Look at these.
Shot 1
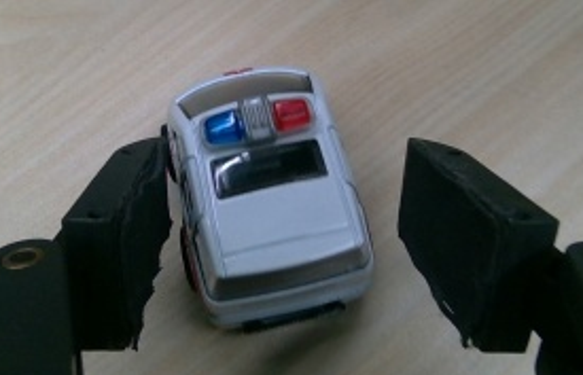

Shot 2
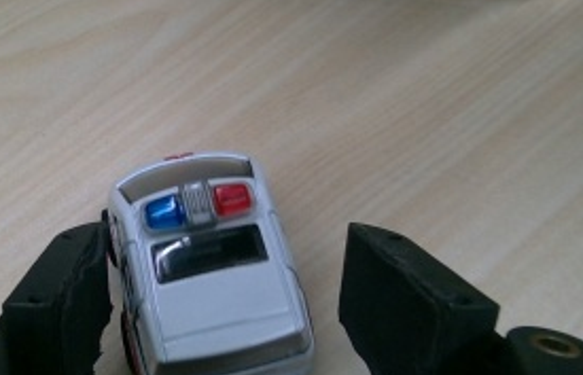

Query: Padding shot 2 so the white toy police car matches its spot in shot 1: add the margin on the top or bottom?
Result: bottom
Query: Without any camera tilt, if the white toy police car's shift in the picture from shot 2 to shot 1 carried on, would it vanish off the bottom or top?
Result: top
